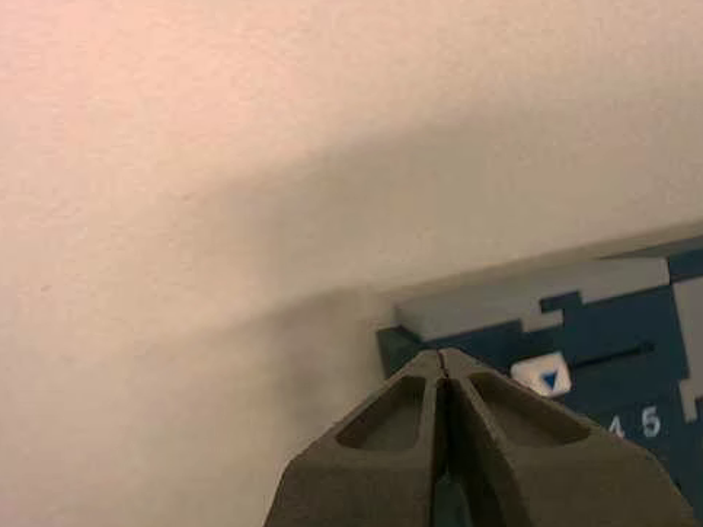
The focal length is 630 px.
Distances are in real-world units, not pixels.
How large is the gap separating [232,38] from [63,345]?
169 millimetres

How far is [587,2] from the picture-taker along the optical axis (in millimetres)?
325

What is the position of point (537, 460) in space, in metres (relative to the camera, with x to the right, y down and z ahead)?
(0.025, 0.027, 0.083)

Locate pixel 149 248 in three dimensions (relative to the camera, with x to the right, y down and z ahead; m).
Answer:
(-0.096, -0.007, 0.311)

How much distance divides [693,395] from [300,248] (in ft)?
0.609

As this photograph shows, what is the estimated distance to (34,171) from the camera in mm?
309

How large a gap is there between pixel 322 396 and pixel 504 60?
19.5cm

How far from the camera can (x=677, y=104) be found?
0.326 metres

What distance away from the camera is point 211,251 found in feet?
1.023

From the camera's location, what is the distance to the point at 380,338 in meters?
0.293

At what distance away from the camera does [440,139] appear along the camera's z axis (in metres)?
0.319

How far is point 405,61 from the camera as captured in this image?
1.046 feet

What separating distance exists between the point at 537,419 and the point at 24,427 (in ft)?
0.926

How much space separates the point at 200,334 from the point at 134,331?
0.100 feet

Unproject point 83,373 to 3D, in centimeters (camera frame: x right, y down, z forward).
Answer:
(-12.6, 5.2, 30.7)

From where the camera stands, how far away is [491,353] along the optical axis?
22.9cm

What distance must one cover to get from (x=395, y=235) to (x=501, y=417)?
219 millimetres

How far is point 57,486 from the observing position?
1.002ft
